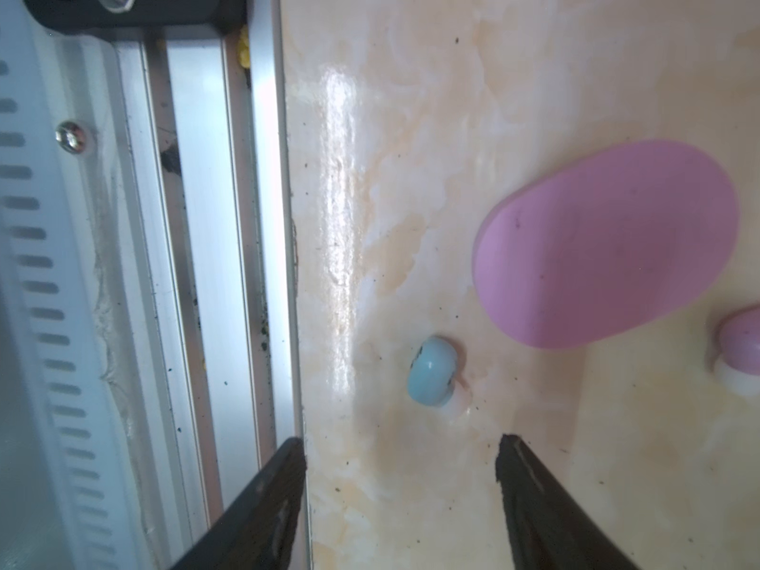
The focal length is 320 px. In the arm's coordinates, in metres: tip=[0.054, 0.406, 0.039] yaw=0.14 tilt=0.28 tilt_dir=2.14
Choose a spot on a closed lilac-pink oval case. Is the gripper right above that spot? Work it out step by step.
Closed lilac-pink oval case: at (606, 248)
Spot straight below the gripper: (409, 401)
Offset right in the picture: about 0.050 m
Offset up in the picture: about 0.060 m
Picture right, in the arm's axes = (cos(yaw), sin(yaw)) = (cos(0.14), sin(0.14)) = (0.990, 0.140)
Picture up, in the arm's axes = (-sin(yaw), cos(yaw)) = (-0.140, 0.990)
Move = offset right * picture right + offset up * picture up = 0.050 * (0.990, 0.140) + 0.060 * (-0.140, 0.990) = (0.041, 0.066) m
Target = tip + move = (0.054, 0.406) + (0.041, 0.066) = (0.095, 0.472) m
Distance to move = sqrt(0.041^2 + 0.066^2) = 0.078 m
Lined up (within 0.02 m)? 0.078 >= 0.02, so no
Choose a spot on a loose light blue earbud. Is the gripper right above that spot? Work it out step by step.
Loose light blue earbud: at (432, 371)
Spot straight below the gripper: (409, 401)
Offset right in the picture: about 0.009 m
Offset up in the picture: about 0.020 m
Picture right, in the arm's axes = (cos(yaw), sin(yaw)) = (cos(0.14), sin(0.14)) = (0.990, 0.140)
Picture up, in the arm's axes = (-sin(yaw), cos(yaw)) = (-0.140, 0.990)
Move = offset right * picture right + offset up * picture up = 0.009 * (0.990, 0.140) + 0.020 * (-0.140, 0.990) = (0.006, 0.021) m
Target = tip + move = (0.054, 0.406) + (0.006, 0.021) = (0.060, 0.427) m
Distance to move = sqrt(0.006^2 + 0.021^2) = 0.022 m
Lined up (within 0.02 m)? 0.022 >= 0.02, so no
